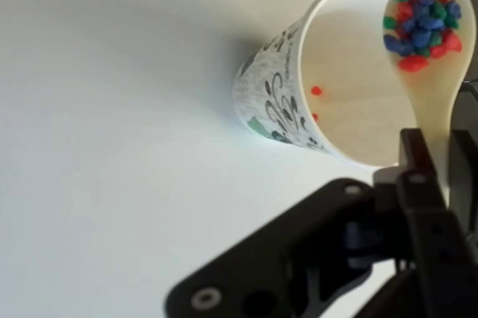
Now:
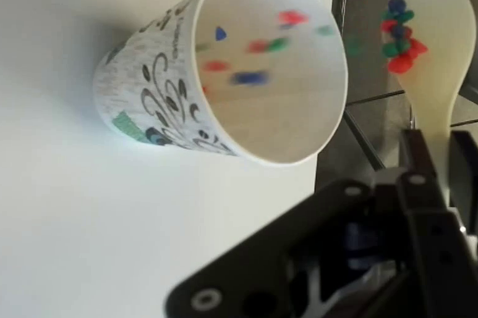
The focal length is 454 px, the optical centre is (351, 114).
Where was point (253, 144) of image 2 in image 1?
[359, 144]
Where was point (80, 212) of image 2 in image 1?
[227, 197]
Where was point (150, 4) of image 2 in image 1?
[274, 18]
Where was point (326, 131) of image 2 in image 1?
hidden
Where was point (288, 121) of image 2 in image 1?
[390, 122]
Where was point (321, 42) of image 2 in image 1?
hidden
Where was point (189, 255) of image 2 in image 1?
hidden
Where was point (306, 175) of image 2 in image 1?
hidden
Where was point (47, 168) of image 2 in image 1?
[201, 162]
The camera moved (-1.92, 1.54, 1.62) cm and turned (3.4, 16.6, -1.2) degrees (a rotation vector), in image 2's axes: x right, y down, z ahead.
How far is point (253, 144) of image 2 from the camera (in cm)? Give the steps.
Match in image 1: (359, 144)
Lens distortion: small
With the camera's turn undone = (359, 144) rotated by (-3.4, -16.6, 1.2) degrees = (223, 172)
Parallax in x = 223 - 253 = -30 px
Pixels from centre = 223 - 351 = -128 px
Depth = (focal length · move right - pixels from centre · move ahead) / parallax = (454 · (-1.92) - (-128) · 1.62) / (-30) = (-871.68 - (-207.36)) / (-30) = -664.32 / (-30) = 22.1 cm
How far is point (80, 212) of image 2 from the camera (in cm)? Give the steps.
Match in image 1: (227, 197)
Lens distortion: small
With the camera's turn undone = (227, 197) rotated by (-3.4, -16.6, 1.2) degrees = (63, 234)
Parallax in y = 234 - 212 = 22 px
Pixels from centre = 234 - 114 = 120 px
Depth = (focal length · move down - pixels from centre · move ahead) / parallax = (454 · 1.54 - 120 · 1.62) / 22 = (699.16 - 194.4) / 22 = 504.76 / 22 = 22.9 cm
